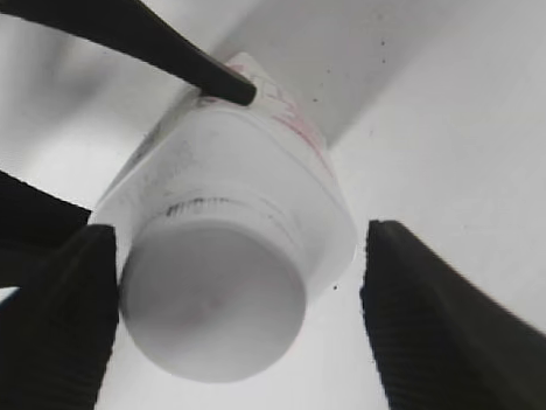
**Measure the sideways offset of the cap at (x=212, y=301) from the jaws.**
0.6 cm to the left

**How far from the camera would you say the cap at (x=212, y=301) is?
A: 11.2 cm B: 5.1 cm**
A

